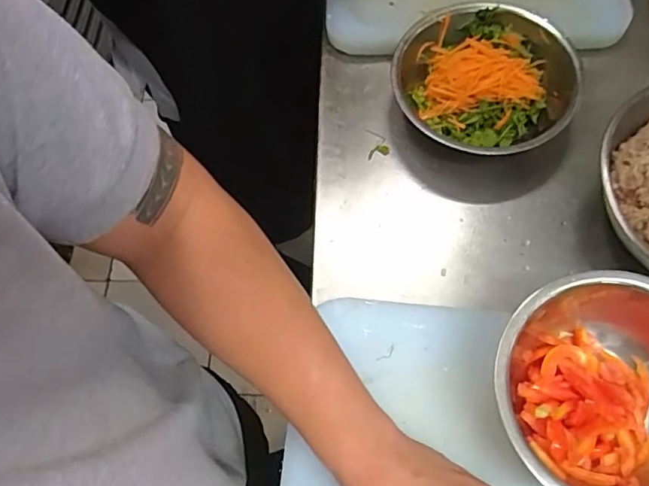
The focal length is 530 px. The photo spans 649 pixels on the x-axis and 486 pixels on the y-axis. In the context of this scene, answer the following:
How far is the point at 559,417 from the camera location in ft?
1.258

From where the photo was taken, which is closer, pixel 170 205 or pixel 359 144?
pixel 170 205

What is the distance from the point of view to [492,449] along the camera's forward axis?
0.407 meters

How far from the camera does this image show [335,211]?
546 mm

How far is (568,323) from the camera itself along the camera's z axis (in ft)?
1.405

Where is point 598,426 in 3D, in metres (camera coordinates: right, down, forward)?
(0.202, 0.136, 0.372)

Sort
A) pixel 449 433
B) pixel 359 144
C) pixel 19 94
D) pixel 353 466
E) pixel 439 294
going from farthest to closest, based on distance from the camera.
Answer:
1. pixel 359 144
2. pixel 439 294
3. pixel 449 433
4. pixel 353 466
5. pixel 19 94

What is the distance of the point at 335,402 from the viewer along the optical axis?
36.0 centimetres

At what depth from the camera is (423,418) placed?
0.426 meters

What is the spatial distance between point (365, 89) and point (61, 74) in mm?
398

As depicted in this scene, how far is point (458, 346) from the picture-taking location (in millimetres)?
444

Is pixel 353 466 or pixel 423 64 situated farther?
pixel 423 64

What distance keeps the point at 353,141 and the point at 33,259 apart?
388 millimetres

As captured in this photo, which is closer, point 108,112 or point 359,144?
point 108,112

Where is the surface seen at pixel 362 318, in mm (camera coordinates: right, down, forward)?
(35, 68, 469)

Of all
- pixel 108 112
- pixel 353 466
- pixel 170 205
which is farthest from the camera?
pixel 353 466

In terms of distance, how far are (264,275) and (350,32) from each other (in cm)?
39.1

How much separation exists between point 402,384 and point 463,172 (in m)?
0.239

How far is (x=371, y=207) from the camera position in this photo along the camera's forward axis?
1.779 ft

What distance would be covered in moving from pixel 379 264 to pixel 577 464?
0.807 ft

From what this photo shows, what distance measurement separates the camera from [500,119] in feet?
1.756

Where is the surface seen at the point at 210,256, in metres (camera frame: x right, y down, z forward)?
(-0.069, 0.009, 0.325)
